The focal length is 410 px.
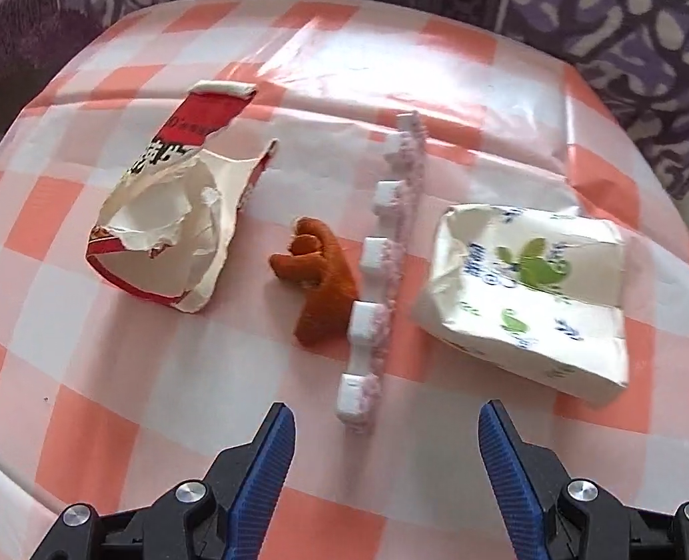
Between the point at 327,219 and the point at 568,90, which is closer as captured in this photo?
the point at 327,219

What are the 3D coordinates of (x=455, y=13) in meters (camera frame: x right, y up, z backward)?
(0.090, 0.238, -0.298)

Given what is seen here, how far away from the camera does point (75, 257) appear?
0.199m

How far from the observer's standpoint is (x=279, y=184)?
0.672 ft

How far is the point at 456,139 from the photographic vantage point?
0.674 ft

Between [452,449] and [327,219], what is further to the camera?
[327,219]

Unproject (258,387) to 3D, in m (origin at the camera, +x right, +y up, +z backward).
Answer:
(-0.036, -0.044, -0.165)

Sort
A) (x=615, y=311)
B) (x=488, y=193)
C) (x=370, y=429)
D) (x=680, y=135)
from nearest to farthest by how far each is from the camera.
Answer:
(x=615, y=311), (x=370, y=429), (x=488, y=193), (x=680, y=135)

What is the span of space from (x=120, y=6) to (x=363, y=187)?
1.442 feet

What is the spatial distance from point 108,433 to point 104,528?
0.366ft

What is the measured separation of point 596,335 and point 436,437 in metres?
0.073

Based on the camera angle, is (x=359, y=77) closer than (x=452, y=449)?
No

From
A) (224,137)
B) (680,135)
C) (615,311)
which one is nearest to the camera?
(615,311)

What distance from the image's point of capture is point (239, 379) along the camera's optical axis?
16.7 centimetres

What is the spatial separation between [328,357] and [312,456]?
4.1 centimetres

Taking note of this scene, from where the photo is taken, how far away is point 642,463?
0.135m

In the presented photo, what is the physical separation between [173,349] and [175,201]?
0.066 meters

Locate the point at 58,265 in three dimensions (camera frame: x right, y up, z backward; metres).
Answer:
(-0.168, 0.012, -0.198)

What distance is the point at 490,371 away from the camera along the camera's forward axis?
0.522 feet

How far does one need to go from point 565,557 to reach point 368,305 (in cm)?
10.9

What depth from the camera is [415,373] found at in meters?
0.162

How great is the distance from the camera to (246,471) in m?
0.083

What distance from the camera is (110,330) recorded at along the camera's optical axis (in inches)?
7.06
